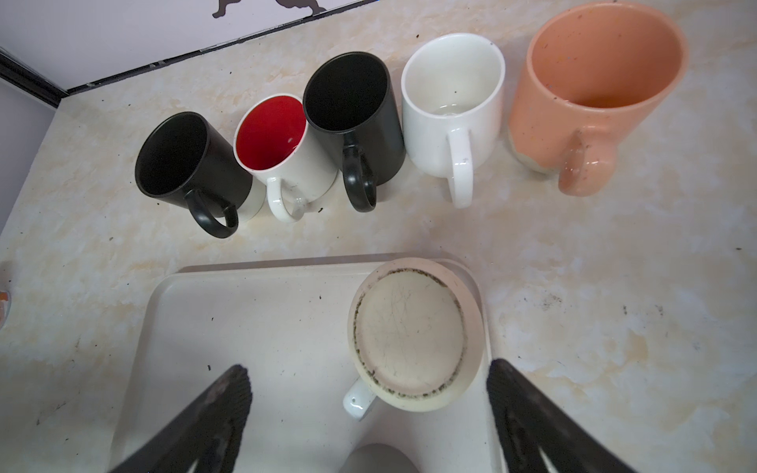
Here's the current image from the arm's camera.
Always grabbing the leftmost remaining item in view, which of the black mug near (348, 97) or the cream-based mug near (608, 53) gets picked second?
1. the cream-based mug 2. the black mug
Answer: 1
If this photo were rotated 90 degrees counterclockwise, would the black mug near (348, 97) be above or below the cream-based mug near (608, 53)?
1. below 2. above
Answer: 1
